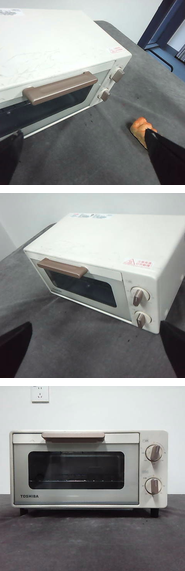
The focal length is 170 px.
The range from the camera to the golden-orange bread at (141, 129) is 50.4 centimetres.
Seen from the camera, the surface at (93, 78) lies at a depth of 31.7 centimetres.
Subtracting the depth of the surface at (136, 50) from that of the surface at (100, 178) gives -57.0 centimetres.
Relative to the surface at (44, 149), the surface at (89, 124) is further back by 9.8 centimetres.
